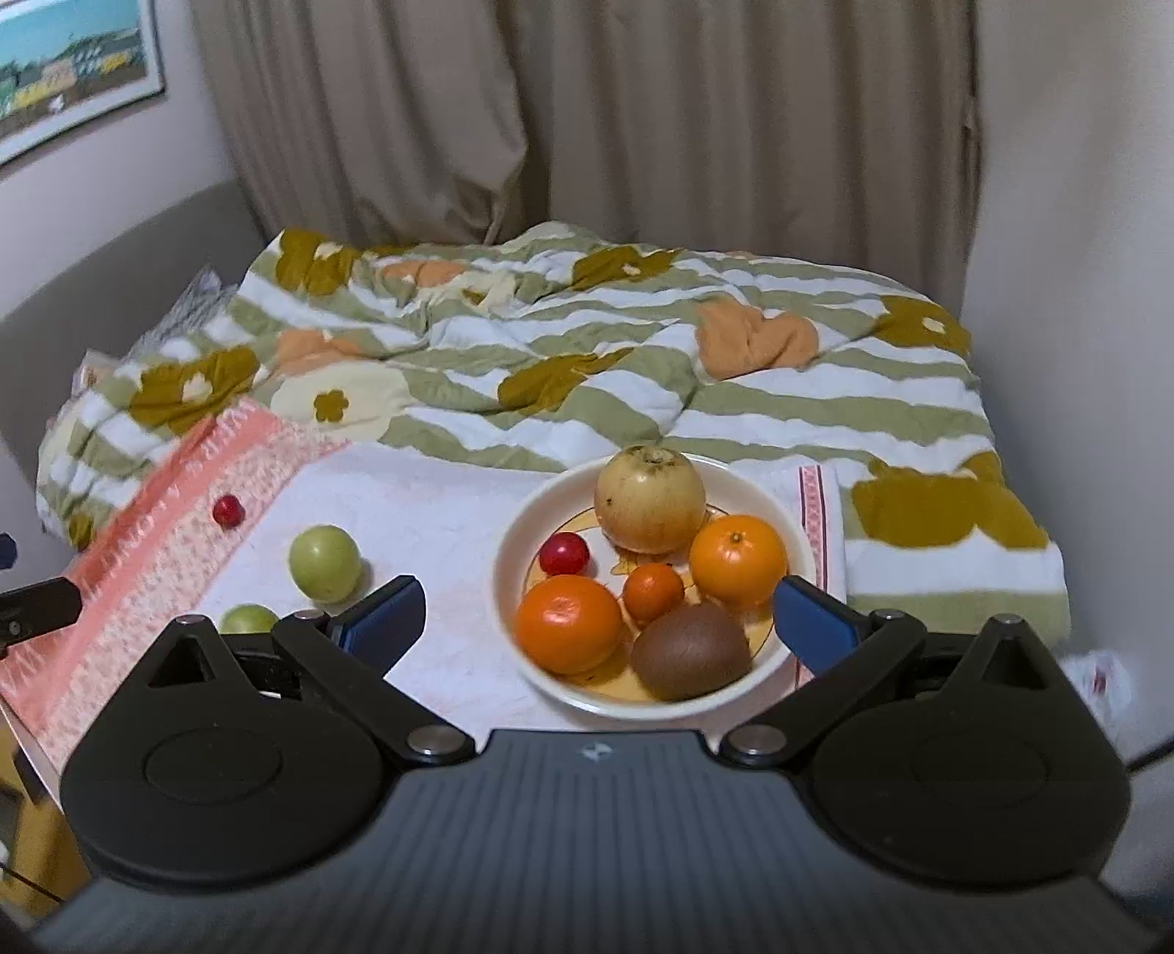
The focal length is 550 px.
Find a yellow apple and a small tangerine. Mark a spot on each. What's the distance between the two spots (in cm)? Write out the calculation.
Yellow apple: at (650, 500), depth ≈ 33.2 cm
Small tangerine: at (654, 591), depth ≈ 30.3 cm
Difference across the image ≈ 5.0 cm
Depth difference = 33.2 − 30.3 = 2.9 cm
Straight-line distance = √(difference across the image² + depth difference²) = √(5.0² + 2.9²) = 5.8 cm
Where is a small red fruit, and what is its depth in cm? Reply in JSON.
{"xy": [228, 511], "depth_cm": 41.8}
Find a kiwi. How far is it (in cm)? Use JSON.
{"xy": [692, 652], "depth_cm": 26.7}
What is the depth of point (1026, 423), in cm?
76.6
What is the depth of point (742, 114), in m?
1.08
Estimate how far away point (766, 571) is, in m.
0.30
